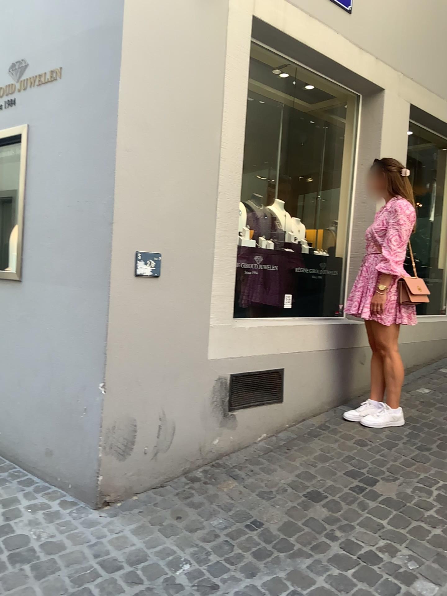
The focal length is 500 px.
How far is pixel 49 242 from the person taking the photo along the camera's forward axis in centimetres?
256

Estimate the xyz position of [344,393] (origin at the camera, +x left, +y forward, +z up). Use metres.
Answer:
(-0.87, 3.63, -0.71)

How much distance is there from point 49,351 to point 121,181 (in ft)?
3.13

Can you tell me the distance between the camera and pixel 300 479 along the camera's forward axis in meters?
2.60

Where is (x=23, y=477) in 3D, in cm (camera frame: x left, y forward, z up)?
(104, 257, -93)

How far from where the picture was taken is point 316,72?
3.46m

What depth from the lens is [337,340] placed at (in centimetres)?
351

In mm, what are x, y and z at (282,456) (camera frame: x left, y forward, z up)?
(-326, 2836, -912)

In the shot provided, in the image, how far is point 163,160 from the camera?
244 centimetres

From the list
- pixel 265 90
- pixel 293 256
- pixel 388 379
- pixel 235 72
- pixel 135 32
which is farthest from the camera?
pixel 265 90

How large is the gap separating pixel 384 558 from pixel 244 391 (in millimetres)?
1184

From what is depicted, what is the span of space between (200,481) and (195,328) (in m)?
0.79

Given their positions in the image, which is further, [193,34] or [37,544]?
[193,34]

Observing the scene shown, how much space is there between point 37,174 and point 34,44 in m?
0.70

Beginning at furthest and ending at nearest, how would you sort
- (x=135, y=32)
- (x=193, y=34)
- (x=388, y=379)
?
(x=388, y=379) → (x=193, y=34) → (x=135, y=32)

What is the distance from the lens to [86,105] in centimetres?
240

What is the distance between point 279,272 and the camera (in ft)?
11.6

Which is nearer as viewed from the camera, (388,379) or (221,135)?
(221,135)

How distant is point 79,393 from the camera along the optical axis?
7.86 ft

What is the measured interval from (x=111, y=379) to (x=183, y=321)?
0.49m

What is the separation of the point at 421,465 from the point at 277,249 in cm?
172

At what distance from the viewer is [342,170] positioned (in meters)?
4.01

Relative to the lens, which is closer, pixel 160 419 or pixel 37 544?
pixel 37 544
